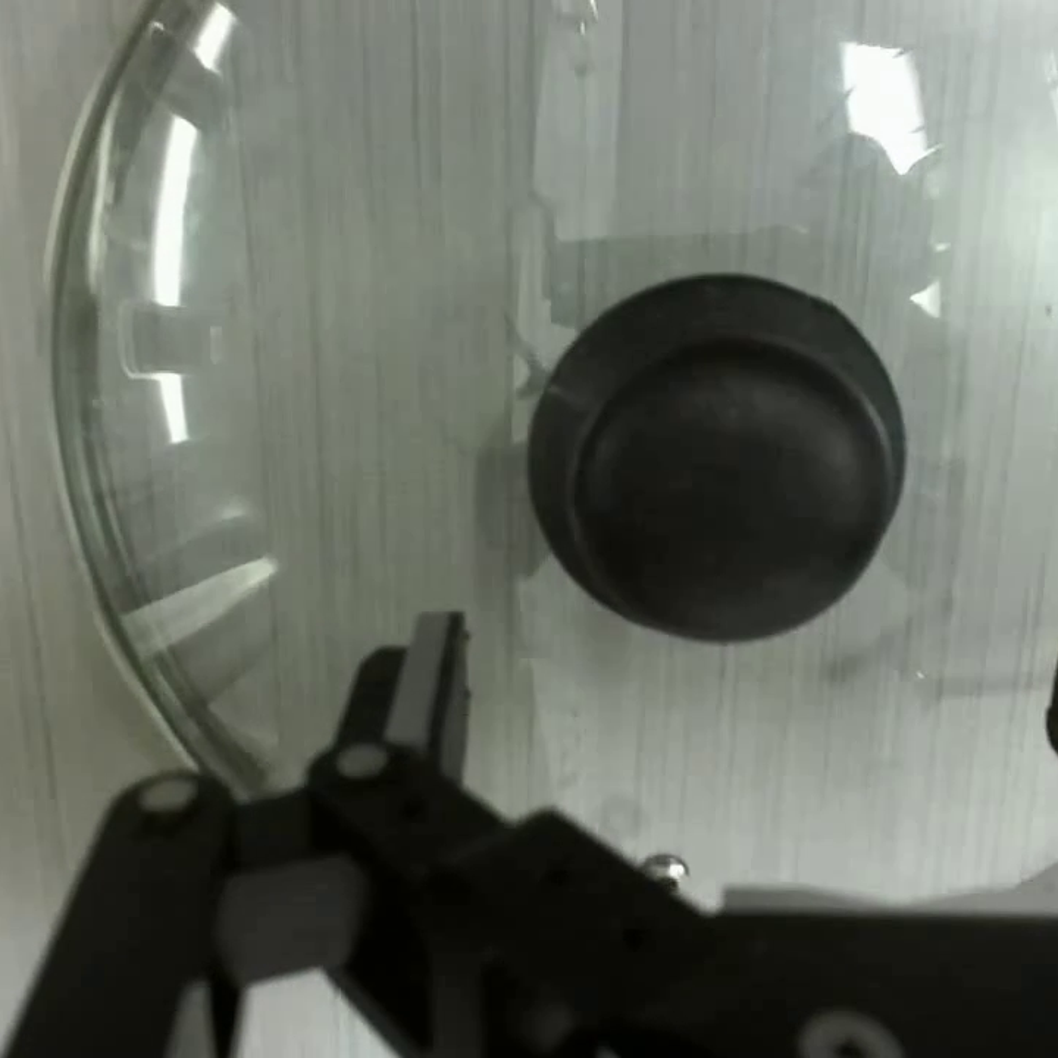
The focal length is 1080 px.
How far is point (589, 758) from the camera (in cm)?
22.2
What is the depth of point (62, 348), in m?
0.206
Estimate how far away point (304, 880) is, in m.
0.111
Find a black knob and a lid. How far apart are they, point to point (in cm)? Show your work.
Black knob: pixel (717, 423), depth ≈ 14.9 cm
Lid: pixel (782, 343), depth ≈ 15.1 cm
Difference across the image ≈ 1.5 cm
Depth difference = 15.1 − 14.9 = 0.2 cm
Straight-line distance = √(difference across the image² + depth difference²) = √(1.5² + 0.2²) = 1.5 cm
